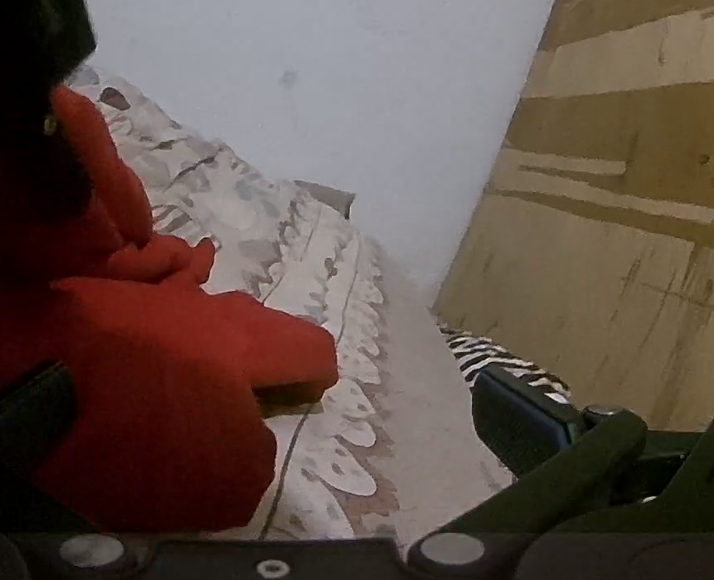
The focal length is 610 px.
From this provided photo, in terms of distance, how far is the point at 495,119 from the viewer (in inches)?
63.13

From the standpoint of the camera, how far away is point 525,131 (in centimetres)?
149.8

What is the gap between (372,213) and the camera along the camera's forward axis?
1596 millimetres

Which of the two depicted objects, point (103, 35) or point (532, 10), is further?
point (532, 10)

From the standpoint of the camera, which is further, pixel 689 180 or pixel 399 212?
pixel 399 212

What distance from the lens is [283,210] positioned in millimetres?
708

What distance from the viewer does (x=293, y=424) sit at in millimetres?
249

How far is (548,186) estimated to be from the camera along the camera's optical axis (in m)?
1.291

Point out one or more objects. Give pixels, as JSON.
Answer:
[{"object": "striped cloth", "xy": [505, 357]}]

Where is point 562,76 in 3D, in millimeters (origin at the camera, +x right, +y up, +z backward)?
(514, 502, -1378)

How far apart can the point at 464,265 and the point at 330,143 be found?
1.512 ft

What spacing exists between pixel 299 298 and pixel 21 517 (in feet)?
1.438

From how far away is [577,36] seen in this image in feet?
4.475

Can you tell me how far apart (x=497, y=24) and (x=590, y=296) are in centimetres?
90.5

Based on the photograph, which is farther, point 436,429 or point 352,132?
point 352,132

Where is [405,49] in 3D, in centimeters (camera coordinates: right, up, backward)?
(13.8, 62.2, -152.1)

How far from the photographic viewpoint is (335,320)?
19.15 inches

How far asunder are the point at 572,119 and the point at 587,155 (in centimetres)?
15.0
